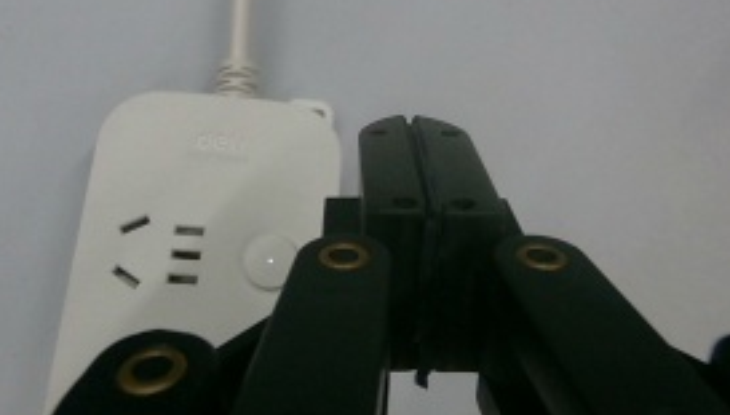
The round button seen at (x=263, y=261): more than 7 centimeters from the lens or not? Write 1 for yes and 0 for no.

1

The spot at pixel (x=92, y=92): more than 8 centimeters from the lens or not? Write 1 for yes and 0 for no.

1

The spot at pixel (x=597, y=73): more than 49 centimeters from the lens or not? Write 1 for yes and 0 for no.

0

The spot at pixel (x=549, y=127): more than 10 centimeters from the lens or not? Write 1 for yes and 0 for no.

1

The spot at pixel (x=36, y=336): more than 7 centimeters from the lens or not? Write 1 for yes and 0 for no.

1

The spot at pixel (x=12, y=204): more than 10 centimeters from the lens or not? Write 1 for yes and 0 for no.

1

